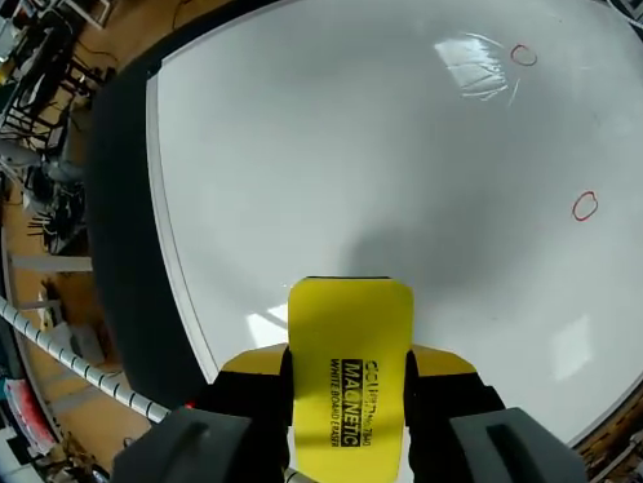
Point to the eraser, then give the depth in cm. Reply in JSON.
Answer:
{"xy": [350, 394], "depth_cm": 9.0}

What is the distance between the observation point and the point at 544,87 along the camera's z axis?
16.3 centimetres

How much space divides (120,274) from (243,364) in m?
0.231

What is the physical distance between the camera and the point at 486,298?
169 millimetres

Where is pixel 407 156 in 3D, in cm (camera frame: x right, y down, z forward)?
(6.1, -6.1, 18.3)

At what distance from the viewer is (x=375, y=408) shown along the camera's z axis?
88 millimetres

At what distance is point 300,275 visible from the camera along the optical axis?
0.627 ft

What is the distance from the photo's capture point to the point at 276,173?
198 mm

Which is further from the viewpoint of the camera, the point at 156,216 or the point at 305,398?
the point at 156,216

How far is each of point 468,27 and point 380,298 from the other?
27.5cm

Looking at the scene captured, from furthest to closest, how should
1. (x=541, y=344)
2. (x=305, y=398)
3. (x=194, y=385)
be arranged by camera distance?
(x=194, y=385)
(x=541, y=344)
(x=305, y=398)

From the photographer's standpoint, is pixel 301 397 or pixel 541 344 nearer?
pixel 301 397

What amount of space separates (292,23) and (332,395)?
298 mm

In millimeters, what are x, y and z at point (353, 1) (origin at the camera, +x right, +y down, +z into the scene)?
(25, -245, 198)

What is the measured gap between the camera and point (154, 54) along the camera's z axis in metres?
0.238

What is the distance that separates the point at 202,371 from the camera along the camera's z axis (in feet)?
0.670

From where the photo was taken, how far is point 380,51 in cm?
19.0

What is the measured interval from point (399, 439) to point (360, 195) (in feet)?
0.499
